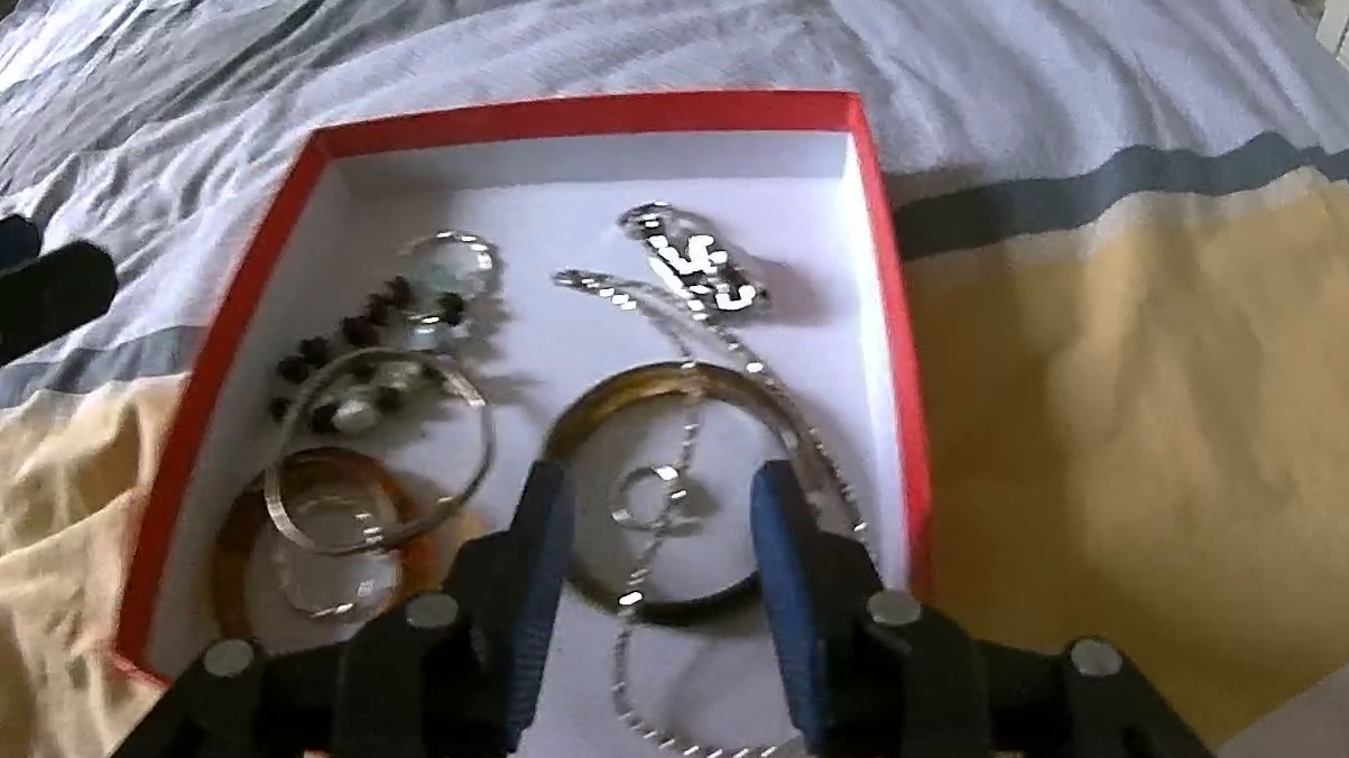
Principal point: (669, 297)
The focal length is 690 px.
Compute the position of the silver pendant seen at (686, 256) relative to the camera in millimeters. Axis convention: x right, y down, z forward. 8, -14, 223
